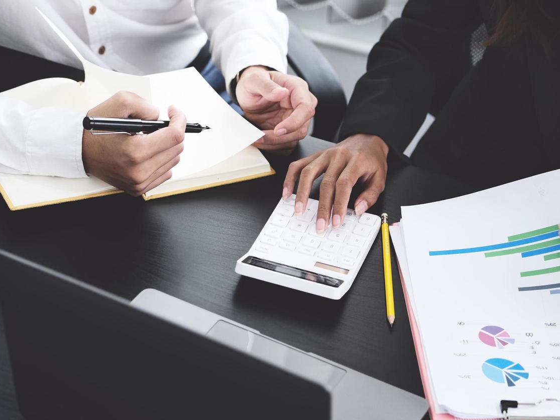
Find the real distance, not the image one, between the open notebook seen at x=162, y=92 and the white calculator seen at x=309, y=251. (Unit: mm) 291 mm
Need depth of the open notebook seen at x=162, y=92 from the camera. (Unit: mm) 1116 mm
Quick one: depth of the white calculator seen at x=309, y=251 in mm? 938 mm
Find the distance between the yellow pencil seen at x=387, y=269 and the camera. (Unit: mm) 932 mm
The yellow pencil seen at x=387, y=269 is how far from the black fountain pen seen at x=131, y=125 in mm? 291 mm
